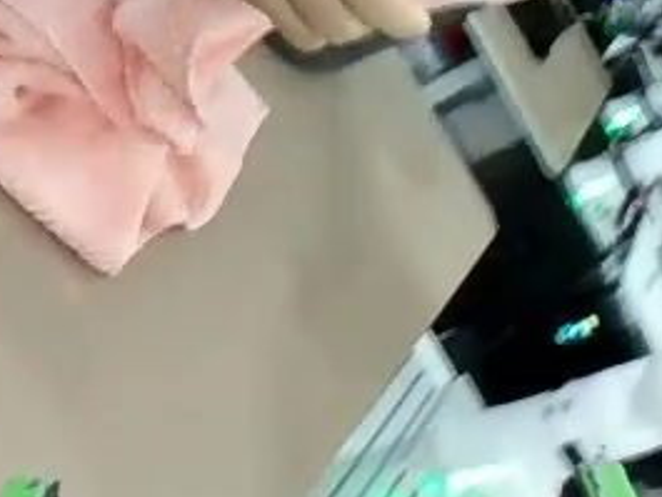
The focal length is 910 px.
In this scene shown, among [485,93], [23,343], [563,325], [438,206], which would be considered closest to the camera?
[23,343]

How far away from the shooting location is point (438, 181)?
1.12 metres

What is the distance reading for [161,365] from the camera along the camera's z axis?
0.61 m

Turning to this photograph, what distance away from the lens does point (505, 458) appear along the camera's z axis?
106.8cm

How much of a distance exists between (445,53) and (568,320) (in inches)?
38.28

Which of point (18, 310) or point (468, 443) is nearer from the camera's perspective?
point (18, 310)

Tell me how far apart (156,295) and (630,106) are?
8.277 ft

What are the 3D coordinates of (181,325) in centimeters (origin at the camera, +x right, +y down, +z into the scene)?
(-10.8, 5.6, 64.9)

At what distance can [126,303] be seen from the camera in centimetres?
61.3

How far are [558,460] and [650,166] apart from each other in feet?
3.92

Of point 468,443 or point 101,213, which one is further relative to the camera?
point 468,443

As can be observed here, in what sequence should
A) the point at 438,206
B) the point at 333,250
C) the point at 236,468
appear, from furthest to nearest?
1. the point at 438,206
2. the point at 333,250
3. the point at 236,468

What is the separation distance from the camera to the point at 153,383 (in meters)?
0.60

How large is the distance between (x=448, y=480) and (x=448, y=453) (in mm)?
36

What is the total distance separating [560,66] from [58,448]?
219.7 cm

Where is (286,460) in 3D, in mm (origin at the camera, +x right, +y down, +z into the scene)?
(-34, 162, 678)

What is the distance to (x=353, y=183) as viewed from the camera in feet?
3.10

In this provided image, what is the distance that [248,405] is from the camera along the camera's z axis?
2.199 feet

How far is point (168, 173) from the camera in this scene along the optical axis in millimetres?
667

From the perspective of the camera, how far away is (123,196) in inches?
23.65

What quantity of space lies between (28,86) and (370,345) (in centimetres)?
40.4

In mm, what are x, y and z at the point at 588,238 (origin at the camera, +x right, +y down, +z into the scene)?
(596, -23, 2046)

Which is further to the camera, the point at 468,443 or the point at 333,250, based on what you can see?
the point at 468,443
